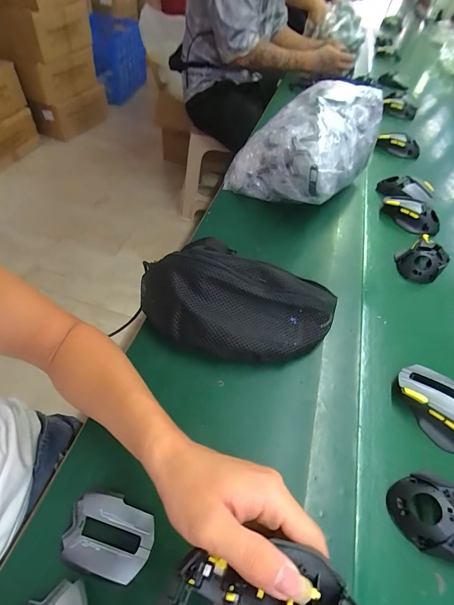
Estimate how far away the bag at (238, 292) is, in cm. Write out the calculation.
Endpoints: (144, 262), (322, 340)
Actual size ≈ 26.1 cm
Apparent size = √((322 − 144)² + (340 − 262)²) = 194 px
Focal length ≈ 310 px
Distance = focal length × actual size / apparent size = 310 × 26.1 / 194 = 41.7 cm
